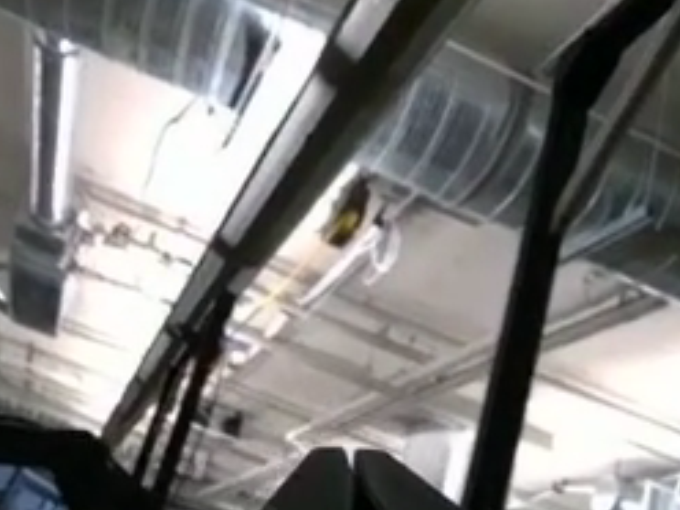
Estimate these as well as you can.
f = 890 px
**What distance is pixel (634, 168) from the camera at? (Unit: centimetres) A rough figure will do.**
Roughly 297 cm

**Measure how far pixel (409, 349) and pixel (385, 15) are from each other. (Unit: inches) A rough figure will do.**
Roughly 126 in

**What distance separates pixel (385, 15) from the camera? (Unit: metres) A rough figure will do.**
Roughly 2.04 m

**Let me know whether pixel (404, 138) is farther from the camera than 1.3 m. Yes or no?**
Yes

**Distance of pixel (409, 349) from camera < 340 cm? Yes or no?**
No

